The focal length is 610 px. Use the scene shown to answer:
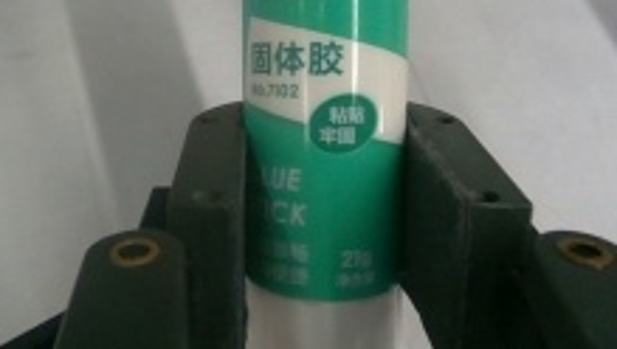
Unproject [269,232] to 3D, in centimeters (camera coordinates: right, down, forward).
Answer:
(-0.6, 0.8, 9.1)

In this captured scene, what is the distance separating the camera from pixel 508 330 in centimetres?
7.6

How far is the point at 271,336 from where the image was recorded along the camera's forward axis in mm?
92

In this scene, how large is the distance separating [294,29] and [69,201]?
7.6 cm

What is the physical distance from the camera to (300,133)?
0.284 ft

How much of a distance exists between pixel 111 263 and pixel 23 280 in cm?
7.0

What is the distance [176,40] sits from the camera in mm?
156

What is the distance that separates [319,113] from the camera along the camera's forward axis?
8.5 centimetres

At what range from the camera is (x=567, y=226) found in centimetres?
17.0

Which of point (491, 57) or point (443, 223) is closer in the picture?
point (443, 223)

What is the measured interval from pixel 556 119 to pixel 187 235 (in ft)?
0.468

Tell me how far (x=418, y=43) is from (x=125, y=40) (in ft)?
0.274

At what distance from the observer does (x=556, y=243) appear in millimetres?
73

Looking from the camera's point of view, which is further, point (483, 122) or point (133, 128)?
point (483, 122)

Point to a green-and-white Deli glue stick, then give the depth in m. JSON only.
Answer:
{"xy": [325, 66], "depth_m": 0.084}

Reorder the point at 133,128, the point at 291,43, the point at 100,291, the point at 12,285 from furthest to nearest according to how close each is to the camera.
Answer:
the point at 133,128 > the point at 12,285 > the point at 291,43 > the point at 100,291

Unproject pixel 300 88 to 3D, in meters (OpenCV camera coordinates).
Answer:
(-0.001, -0.012, 0.085)

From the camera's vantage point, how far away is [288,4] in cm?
8.2
